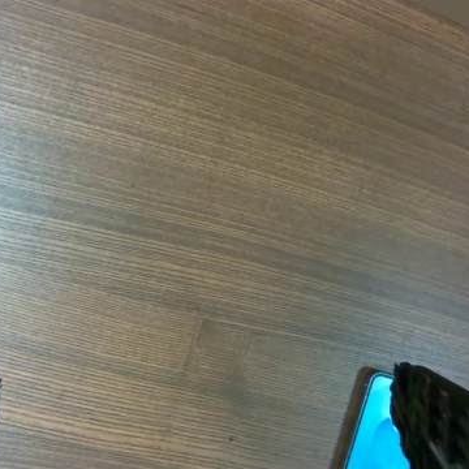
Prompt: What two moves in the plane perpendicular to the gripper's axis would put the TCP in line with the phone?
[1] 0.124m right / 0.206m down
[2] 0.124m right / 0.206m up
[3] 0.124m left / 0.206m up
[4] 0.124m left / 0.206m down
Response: 1

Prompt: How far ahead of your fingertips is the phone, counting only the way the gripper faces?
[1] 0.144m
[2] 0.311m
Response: 1

